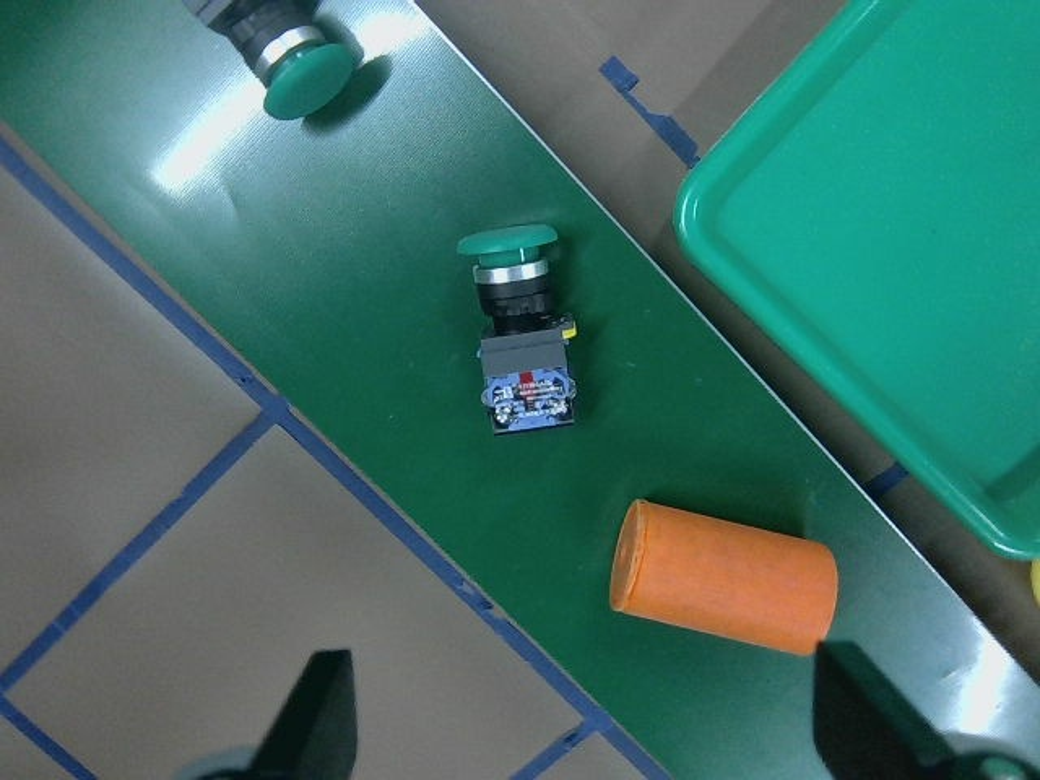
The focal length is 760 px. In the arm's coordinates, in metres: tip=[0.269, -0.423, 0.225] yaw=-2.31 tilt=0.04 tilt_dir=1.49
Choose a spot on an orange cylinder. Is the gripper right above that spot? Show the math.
Orange cylinder: at (702, 572)
Where the gripper would land: (562, 475)
Gap right in the picture ≈ 0.054 m
Gap up in the picture ≈ -0.035 m
Picture right, in the arm's axes = (cos(yaw), sin(yaw)) = (cos(-2.31), sin(-2.31)) = (-0.674, -0.739)
Picture up, in the arm's axes = (-sin(yaw), cos(yaw)) = (0.739, -0.674)
Move = gap right · picture right + gap up · picture up = 0.054 · (-0.674, -0.739) + (-0.035) · (0.739, -0.674) = (-0.062, -0.016) m
New position = tip + move = (0.269, -0.423) + (-0.062, -0.016) = (0.207, -0.439) m
Length of the move = √((-0.062)² + (-0.016)²) = 0.064 m
Lined up (within 0.02 m)? 0.064 ≥ 0.02, so no
